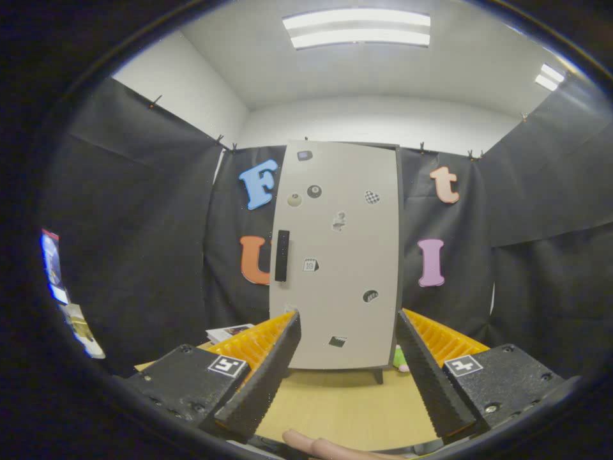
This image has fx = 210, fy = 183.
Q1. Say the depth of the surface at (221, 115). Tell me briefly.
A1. Looks like 1.64 metres.

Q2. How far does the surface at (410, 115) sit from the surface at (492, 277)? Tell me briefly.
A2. Around 1.78 metres.

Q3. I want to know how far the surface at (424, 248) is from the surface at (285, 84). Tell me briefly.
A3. I'd say 2.21 metres.

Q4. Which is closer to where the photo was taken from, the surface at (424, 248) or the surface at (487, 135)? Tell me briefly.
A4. Going with the surface at (424, 248).

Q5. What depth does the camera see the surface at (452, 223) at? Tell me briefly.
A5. The surface at (452, 223) sits about 0.97 metres away.

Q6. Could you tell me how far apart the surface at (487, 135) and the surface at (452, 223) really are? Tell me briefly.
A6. Looks like 1.45 metres.

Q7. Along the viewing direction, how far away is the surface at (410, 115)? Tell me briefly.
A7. Close to 1.50 metres.

